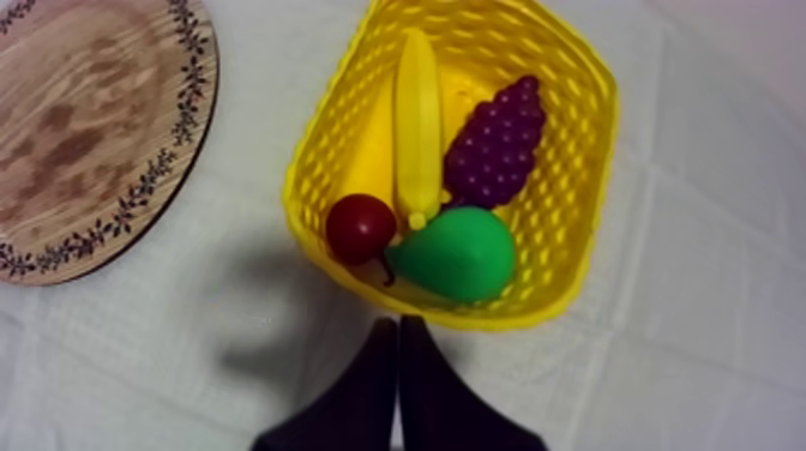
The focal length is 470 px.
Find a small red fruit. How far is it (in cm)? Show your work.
Pixel: (360, 228)
Edges: (329, 213), (385, 245)
Size in pixels = √((385 - 329)² + (245 - 213)²) = 64 px
Real size ≈ 4.1 cm
Distance = focal length × real size / size in pixels = 470 × 4.1 / 64 = 30.1 cm
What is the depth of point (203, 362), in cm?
29.5
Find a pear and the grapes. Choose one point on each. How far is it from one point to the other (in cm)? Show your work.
Pear: pixel (457, 254), depth ≈ 28.0 cm
Grapes: pixel (495, 142), depth ≈ 32.3 cm
Offset across the image ≈ 8.3 cm
Depth offset = 32.3 - 28.0 = 4.3 cm
Straight-line distance = √(offset across the image² + depth offset²) = √(8.3² + 4.3²) = 9.3 cm
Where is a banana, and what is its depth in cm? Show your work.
Pixel: (416, 119)
Edges: (394, 129), (440, 129)
Size in pixels = 440 - 394 = 46 px
Real size ≈ 3.4 cm
Distance = focal length × real size / size in pixels = 470 × 3.4 / 46 = 34.7 cm
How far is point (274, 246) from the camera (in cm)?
32.1
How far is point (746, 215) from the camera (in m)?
0.43
